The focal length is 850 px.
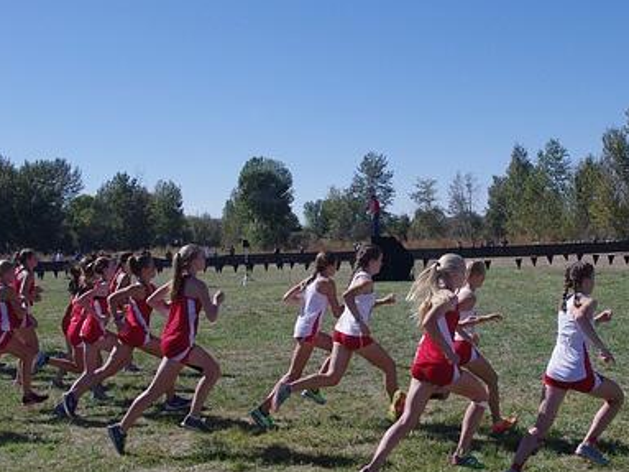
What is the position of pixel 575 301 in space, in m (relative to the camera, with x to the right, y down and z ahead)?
(1.94, 0.49, 6.19)

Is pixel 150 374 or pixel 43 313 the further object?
pixel 43 313

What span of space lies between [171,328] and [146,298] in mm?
1506

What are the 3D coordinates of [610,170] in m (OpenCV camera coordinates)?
(24.28, -5.41, 68.20)

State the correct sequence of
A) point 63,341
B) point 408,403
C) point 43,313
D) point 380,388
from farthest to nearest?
point 43,313
point 63,341
point 380,388
point 408,403

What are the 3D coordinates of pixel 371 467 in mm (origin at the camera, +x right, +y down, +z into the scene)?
(408, 1642, 5969)

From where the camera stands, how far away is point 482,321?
738 cm

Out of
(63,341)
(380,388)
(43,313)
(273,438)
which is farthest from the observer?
(43,313)

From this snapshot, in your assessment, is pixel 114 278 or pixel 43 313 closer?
pixel 114 278

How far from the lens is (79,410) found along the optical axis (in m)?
9.51

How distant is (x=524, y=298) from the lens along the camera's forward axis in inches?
890

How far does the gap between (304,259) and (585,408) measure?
1707 inches

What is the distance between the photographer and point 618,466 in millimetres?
6445

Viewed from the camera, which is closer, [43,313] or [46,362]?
[46,362]

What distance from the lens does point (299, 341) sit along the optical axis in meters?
8.61

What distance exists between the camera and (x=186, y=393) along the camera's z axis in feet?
34.3

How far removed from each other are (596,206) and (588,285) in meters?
64.9

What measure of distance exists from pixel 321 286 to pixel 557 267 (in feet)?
108

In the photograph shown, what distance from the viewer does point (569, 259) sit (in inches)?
1937

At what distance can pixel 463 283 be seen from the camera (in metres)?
7.02

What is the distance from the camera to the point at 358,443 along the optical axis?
298 inches

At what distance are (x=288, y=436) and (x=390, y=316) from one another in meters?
11.4

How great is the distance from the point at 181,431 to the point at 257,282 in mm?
26795
